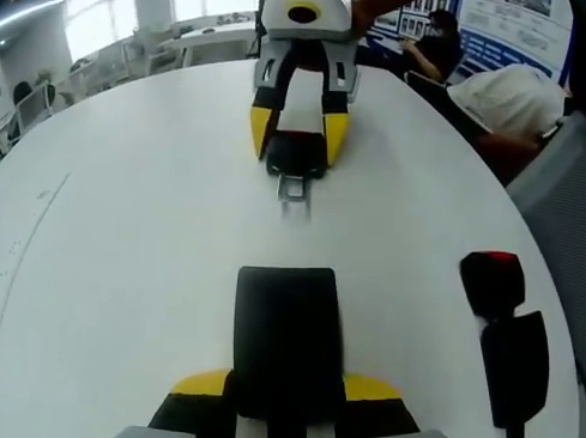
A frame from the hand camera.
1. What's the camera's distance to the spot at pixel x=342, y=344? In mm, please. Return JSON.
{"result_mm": 128}
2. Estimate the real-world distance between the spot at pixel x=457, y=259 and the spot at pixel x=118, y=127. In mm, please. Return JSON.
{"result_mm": 467}
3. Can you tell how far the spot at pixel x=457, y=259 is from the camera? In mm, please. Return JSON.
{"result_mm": 172}
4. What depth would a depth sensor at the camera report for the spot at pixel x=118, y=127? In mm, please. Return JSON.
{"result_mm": 315}
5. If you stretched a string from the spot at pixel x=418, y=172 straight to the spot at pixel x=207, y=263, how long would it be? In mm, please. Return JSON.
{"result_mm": 222}
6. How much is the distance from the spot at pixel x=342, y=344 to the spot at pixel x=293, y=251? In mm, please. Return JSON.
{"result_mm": 69}
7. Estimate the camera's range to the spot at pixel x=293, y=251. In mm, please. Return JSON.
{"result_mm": 169}
